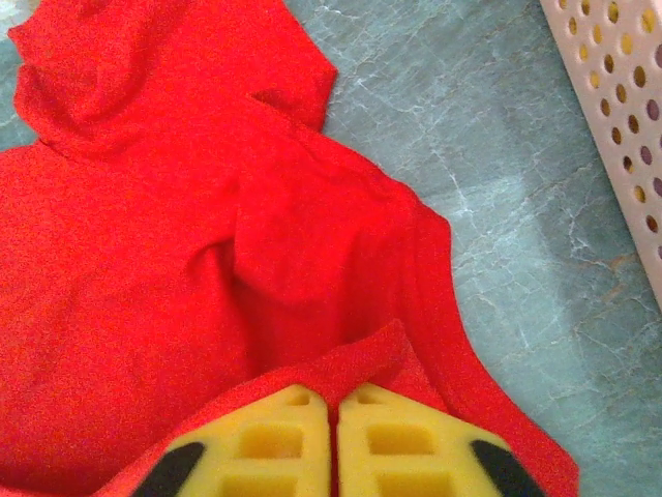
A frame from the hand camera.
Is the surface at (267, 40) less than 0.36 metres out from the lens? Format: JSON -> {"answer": true}
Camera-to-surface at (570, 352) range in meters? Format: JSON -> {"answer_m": 0.206}
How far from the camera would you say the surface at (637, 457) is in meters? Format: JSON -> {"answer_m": 0.197}
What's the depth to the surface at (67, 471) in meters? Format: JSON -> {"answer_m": 0.235}
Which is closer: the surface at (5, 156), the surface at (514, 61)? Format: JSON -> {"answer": "surface at (514, 61)"}
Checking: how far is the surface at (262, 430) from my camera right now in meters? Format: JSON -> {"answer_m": 0.071}
